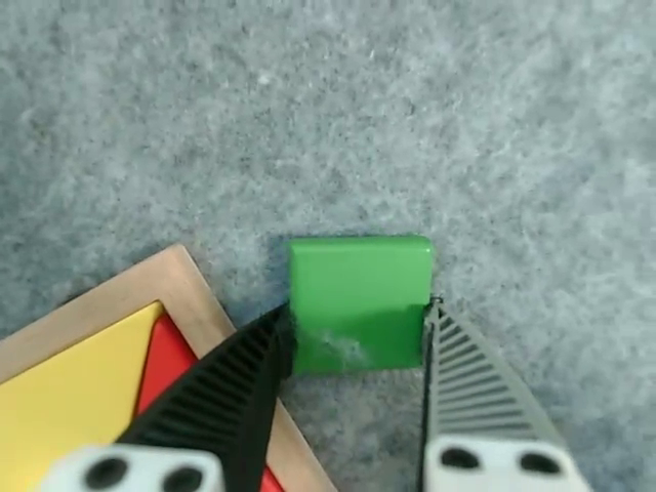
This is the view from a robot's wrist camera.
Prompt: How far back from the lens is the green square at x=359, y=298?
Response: approx. 11 cm

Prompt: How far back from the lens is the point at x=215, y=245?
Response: approx. 12 cm

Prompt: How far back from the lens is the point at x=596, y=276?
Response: approx. 12 cm

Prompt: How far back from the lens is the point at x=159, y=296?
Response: approx. 12 cm

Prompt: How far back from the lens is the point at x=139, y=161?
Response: approx. 12 cm

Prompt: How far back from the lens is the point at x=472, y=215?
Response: approx. 12 cm

